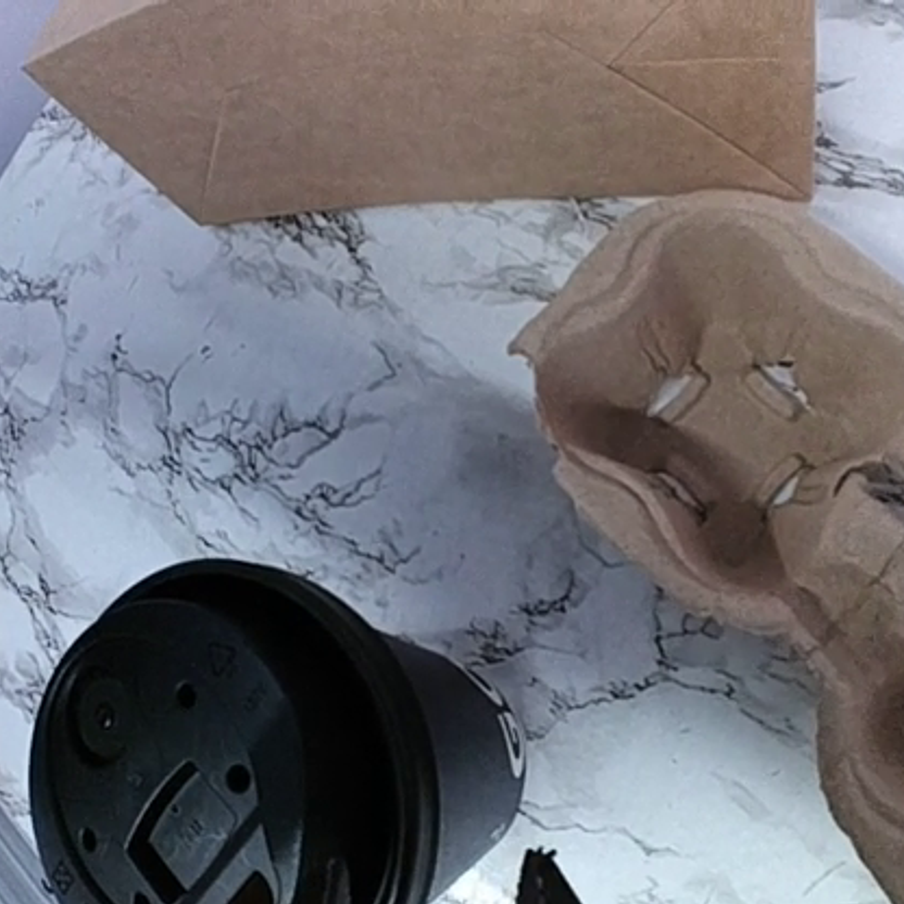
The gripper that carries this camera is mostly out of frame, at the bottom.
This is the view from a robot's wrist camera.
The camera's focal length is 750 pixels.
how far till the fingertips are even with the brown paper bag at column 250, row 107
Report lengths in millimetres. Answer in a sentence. Ignoring sideways offset, the brown paper bag at column 250, row 107 is ahead of the fingertips along the approach axis by 210 mm.
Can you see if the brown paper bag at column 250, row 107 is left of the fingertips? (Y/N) Y
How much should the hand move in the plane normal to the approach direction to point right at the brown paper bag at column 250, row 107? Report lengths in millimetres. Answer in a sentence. To line the gripper up with the brown paper bag at column 250, row 107 in its own frame, it should move 60 mm left and 114 mm up.
